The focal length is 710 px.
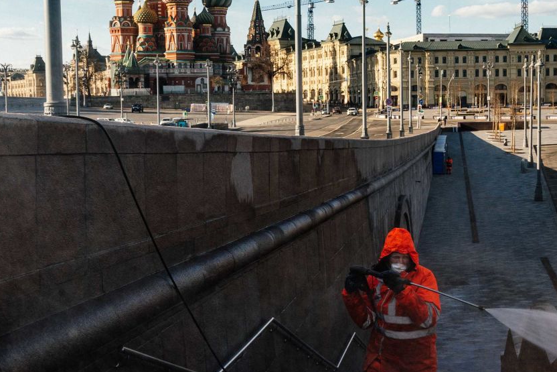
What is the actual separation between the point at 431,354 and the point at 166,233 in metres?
2.58

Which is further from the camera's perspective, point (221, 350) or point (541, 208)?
point (541, 208)

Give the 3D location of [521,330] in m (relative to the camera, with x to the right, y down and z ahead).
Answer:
(2.79, 1.66, 8.28)

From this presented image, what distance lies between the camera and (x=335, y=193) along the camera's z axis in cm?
1155

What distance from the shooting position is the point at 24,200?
3.76 metres

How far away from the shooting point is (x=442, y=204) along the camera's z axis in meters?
41.9

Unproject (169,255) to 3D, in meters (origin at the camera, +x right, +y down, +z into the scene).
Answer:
(-0.82, 0.52, 5.40)

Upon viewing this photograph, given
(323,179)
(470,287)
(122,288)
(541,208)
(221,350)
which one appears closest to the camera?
(122,288)

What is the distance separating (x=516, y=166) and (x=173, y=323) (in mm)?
49254

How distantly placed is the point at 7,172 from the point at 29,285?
612mm

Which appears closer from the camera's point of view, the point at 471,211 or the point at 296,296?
the point at 296,296

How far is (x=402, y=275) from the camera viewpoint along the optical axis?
613 centimetres

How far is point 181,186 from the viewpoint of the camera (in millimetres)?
5619

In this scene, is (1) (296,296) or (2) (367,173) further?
(2) (367,173)

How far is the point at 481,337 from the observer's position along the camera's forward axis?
65.8 ft

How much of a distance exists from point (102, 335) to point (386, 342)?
9.40 feet

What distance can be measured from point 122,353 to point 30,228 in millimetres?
1090

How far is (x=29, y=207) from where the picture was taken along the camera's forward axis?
3.80 metres

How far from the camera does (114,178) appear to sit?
4652 mm

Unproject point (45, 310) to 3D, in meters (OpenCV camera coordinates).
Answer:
(-1.26, 0.67, 3.89)

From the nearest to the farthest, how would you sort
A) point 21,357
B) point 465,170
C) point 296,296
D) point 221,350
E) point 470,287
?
point 21,357 → point 221,350 → point 296,296 → point 470,287 → point 465,170

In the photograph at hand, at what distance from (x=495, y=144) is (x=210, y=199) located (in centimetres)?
6283

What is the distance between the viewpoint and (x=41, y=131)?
388 centimetres
